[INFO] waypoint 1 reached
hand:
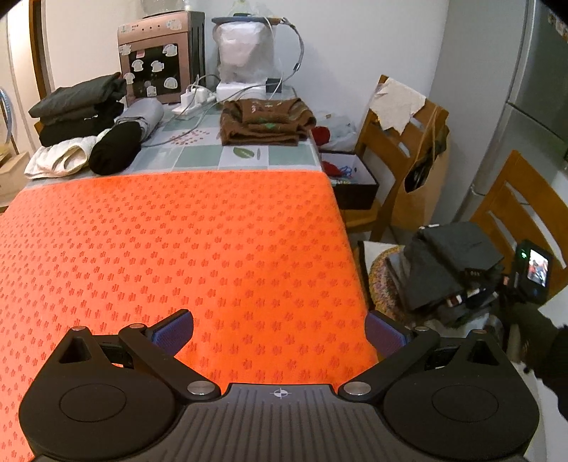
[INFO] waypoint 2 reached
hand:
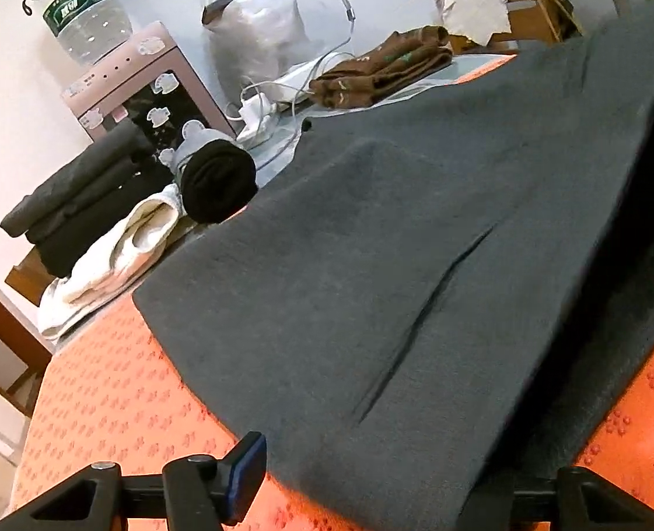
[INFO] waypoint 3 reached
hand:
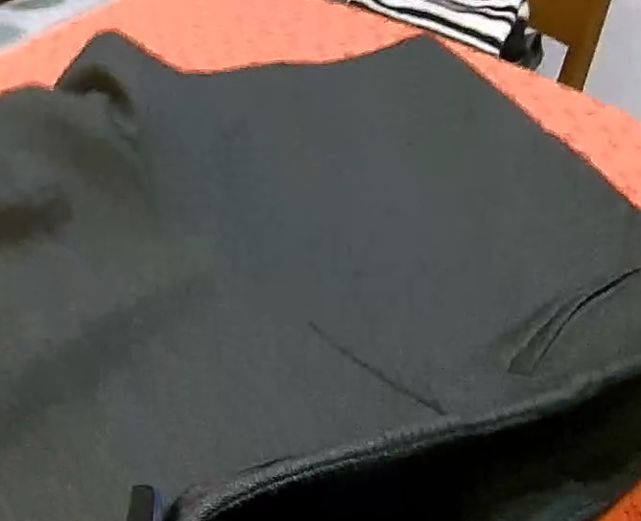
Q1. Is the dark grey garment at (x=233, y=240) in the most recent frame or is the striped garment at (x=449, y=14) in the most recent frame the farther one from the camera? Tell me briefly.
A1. The striped garment lies farther out.

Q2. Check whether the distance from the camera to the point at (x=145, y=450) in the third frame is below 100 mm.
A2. No.

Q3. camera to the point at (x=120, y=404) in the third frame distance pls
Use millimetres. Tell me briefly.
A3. Roughly 289 mm.

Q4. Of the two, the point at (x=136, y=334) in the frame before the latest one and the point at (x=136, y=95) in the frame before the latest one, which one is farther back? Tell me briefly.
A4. The point at (x=136, y=95) in the frame before the latest one lies farther out.

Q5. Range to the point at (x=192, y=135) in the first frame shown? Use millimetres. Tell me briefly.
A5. The depth is 599 mm.

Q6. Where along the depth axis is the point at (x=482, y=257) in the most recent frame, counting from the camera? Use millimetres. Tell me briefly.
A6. It's roughly 365 mm from the lens.

